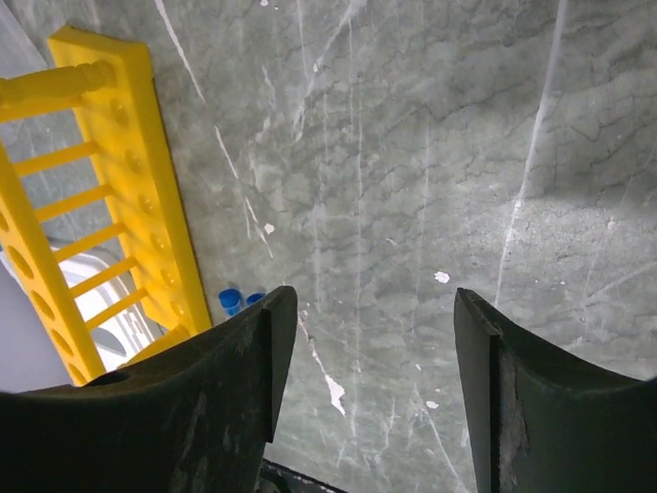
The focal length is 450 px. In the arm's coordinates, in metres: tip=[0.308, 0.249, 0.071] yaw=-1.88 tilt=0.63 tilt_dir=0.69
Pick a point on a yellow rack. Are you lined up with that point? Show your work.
Yellow rack: pixel (100, 85)
Where the gripper would land if lowered vertically: (455, 222)
Gap right in the picture ≈ -0.204 m
Gap up in the picture ≈ 0.042 m
Picture right, in the arm's axes = (cos(yaw), sin(yaw)) = (cos(-1.88), sin(-1.88)) = (-0.304, -0.953)
Picture up, in the arm's axes = (-sin(yaw), cos(yaw)) = (0.953, -0.304)
Move = gap right × picture right + gap up × picture up = -0.204 × (-0.304, -0.953) + 0.042 × (0.953, -0.304) = (0.102, 0.182) m
Target = tip + move = (0.308, 0.249) + (0.102, 0.182) = (0.410, 0.431) m
Distance to move = √(0.102² + 0.182²) = 0.209 m
Lined up (within 0.02 m)? 0.209 ≥ 0.02, so no
